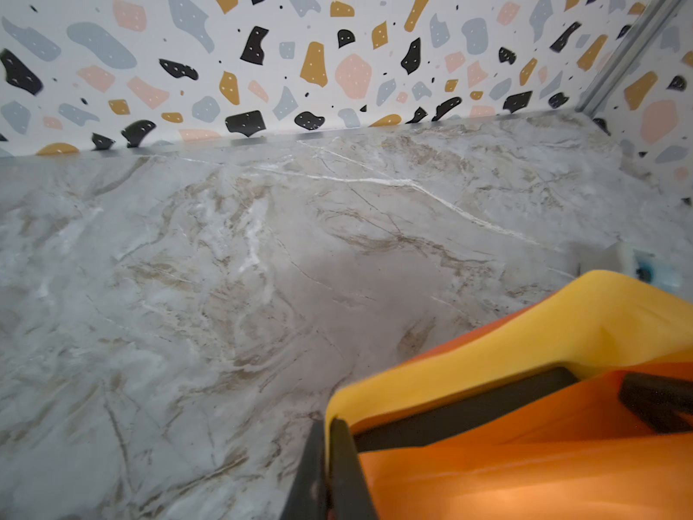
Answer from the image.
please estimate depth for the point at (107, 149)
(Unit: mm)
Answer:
411 millimeters
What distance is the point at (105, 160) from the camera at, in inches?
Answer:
14.7 inches
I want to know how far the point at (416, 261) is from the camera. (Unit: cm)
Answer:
34.5 centimeters
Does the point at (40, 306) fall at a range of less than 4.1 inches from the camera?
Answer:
no
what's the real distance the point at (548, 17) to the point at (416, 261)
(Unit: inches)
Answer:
17.3 inches
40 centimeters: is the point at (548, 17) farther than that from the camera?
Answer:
yes
